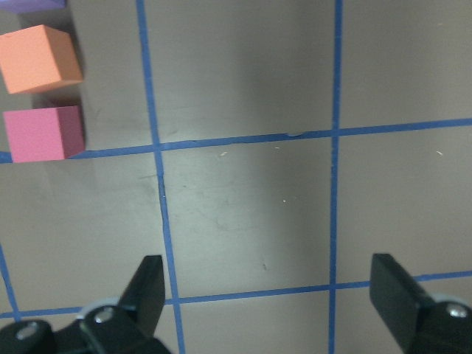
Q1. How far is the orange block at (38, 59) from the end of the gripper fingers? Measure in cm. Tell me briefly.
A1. Roughly 35.1 centimeters.

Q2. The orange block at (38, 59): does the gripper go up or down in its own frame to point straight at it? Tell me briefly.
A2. The gripper should go up.

